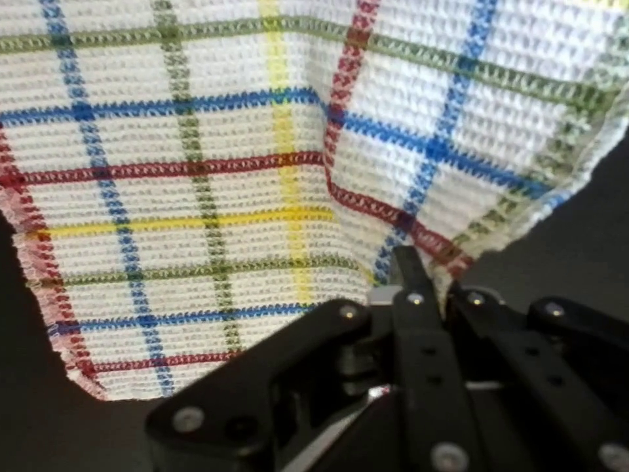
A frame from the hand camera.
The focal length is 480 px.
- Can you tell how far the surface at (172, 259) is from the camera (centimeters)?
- Approx. 24.6 centimeters.
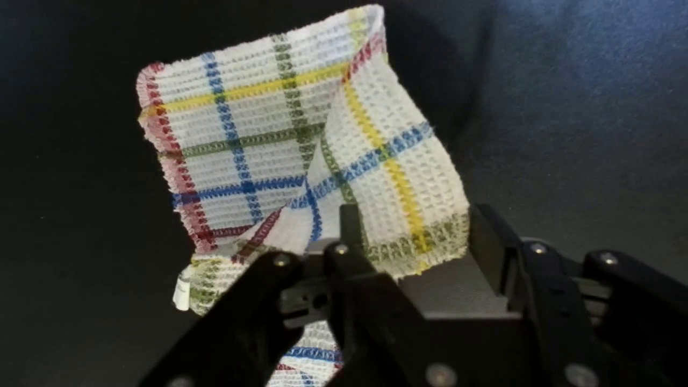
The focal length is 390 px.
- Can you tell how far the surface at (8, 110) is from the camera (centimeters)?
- Approx. 26.2 centimeters.
